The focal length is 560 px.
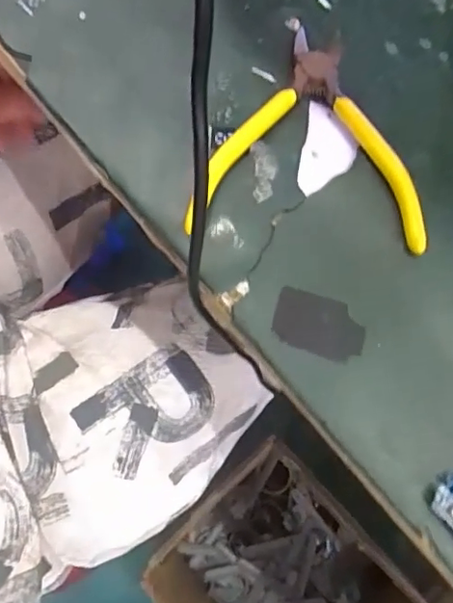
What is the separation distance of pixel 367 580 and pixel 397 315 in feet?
2.35

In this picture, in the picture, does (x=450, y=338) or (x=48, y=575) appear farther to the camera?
(x=48, y=575)

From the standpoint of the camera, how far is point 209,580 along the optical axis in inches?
32.99

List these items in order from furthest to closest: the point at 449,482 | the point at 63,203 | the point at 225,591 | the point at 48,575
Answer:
the point at 225,591 > the point at 63,203 > the point at 48,575 > the point at 449,482

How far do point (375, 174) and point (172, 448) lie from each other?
0.26 metres

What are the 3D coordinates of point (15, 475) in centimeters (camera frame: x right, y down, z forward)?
(-13.9, 11.5, 38.4)

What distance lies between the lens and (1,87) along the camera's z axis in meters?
0.41

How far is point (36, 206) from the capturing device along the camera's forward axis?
0.50 meters

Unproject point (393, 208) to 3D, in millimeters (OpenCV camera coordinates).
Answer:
(76, -43, 252)

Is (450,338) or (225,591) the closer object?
(450,338)

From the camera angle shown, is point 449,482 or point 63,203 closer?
point 449,482

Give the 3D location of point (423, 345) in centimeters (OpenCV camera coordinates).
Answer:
(8.5, 1.9, 23.8)

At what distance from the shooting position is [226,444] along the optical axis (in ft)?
1.54

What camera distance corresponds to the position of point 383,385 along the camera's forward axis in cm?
23.6

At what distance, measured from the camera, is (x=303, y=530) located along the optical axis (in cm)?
84.3

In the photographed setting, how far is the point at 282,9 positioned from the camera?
0.29 m

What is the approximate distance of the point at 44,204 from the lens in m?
0.50

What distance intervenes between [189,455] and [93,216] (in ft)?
0.80

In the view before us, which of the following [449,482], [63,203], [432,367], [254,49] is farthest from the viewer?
[63,203]

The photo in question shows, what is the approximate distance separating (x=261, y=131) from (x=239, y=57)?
4.8 cm

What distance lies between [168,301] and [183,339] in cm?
4.2

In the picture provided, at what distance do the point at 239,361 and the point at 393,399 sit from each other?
0.667 feet

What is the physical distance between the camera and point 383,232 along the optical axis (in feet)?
0.82
